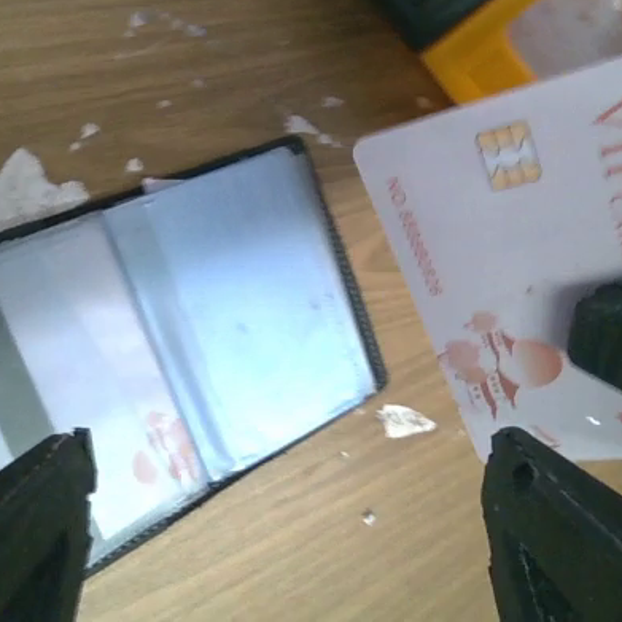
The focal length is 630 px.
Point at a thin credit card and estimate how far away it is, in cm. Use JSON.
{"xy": [540, 193], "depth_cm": 11.0}
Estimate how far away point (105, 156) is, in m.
0.203
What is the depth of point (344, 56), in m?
0.254
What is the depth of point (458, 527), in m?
0.262
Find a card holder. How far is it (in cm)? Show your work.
Position in the image: (185, 320)
Edge pixels: (35, 223), (140, 541)
Apparent size = √((140 − 35)² + (541 − 223)²) = 335 px
Actual size ≈ 10.2 cm
Depth = focal length × actual size / apparent size = 630 × 10.2 / 335 = 19.2 cm
